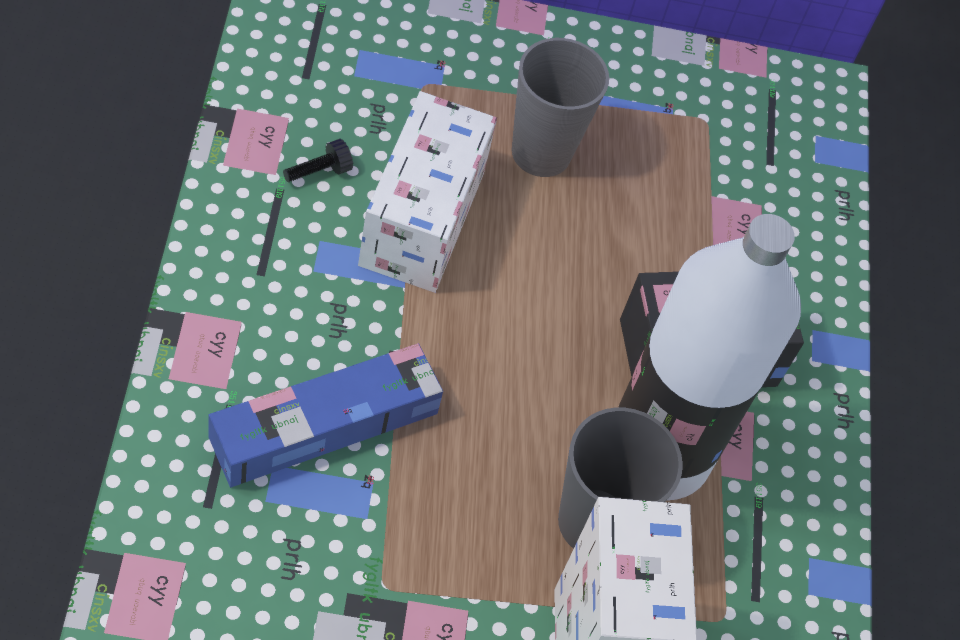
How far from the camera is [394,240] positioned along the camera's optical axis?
4.386 feet

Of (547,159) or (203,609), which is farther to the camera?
(547,159)

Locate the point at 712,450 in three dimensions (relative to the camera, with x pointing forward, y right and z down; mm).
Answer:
(1247, 174, 98)

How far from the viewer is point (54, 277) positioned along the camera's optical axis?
6.907ft

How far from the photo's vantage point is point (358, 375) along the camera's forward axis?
128.5 cm

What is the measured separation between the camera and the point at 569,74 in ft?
4.680

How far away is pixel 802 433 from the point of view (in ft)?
4.470

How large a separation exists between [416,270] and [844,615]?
0.434 meters

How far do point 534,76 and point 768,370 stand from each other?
390 millimetres

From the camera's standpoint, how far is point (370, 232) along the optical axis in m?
1.338

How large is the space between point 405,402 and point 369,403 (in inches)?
1.09

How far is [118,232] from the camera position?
2153 millimetres

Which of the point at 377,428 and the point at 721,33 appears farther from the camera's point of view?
the point at 721,33

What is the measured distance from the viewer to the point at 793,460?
1348 millimetres

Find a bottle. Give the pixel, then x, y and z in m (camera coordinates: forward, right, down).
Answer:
(717, 343), at (1.114, 0.159, 0.016)

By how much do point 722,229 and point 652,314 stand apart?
181mm

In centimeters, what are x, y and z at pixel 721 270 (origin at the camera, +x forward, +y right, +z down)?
(110.0, 15.9, -3.3)

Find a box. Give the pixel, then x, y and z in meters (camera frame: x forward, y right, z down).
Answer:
[426,191], at (1.334, -0.043, -0.103)

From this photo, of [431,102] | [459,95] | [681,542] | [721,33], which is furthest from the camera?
[721,33]
